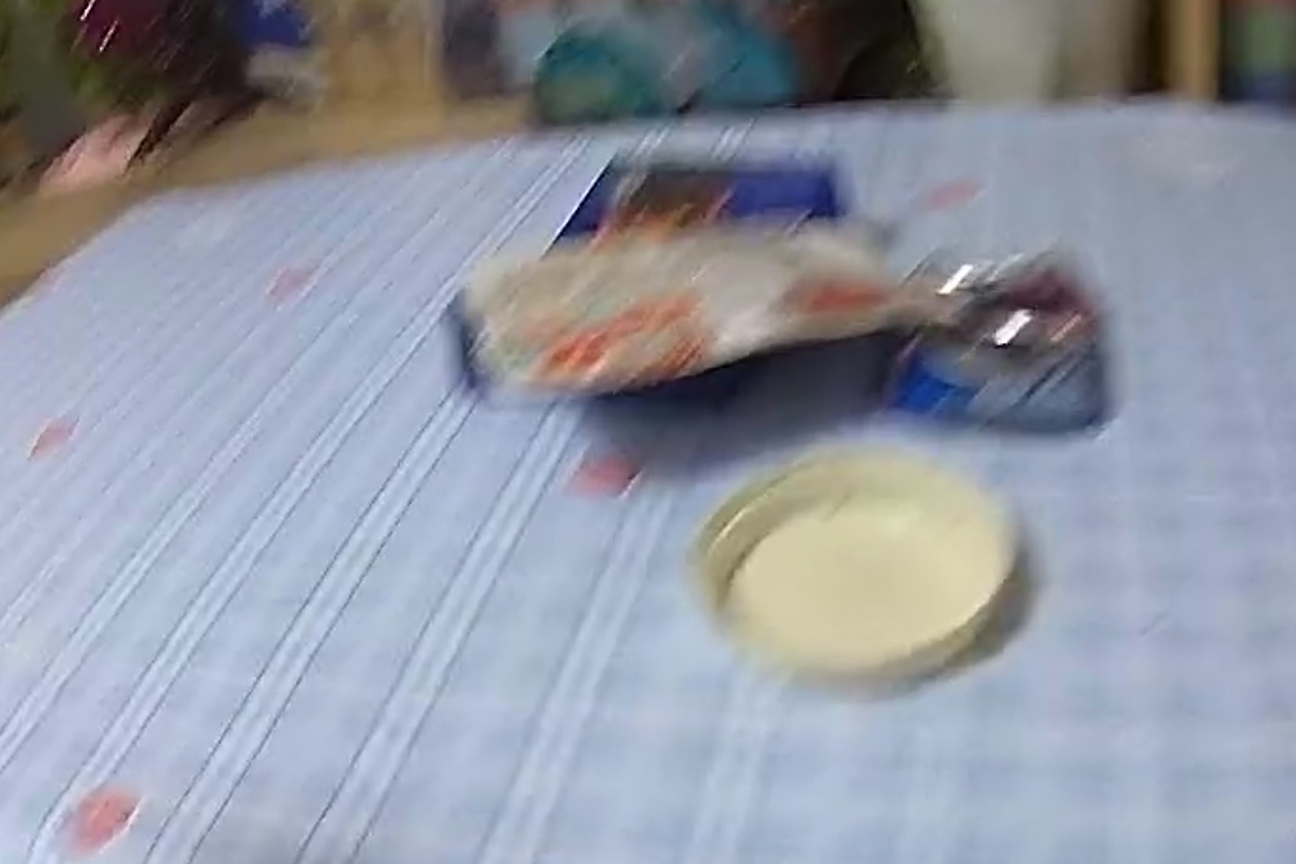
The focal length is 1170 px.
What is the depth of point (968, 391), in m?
0.368
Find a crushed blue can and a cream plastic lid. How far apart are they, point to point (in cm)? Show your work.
Crushed blue can: pixel (1012, 346), depth ~ 37.8 cm
Cream plastic lid: pixel (853, 568), depth ~ 34.2 cm
Offset in the image plane ~ 9.5 cm
Depth offset = 37.8 - 34.2 = 3.6 cm
Total distance = sqrt(offset in the image plane**2 + depth offset**2) = sqrt(9.5**2 + 3.6**2) = 10.2 cm
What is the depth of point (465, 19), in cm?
84.1
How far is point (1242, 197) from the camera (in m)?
0.508
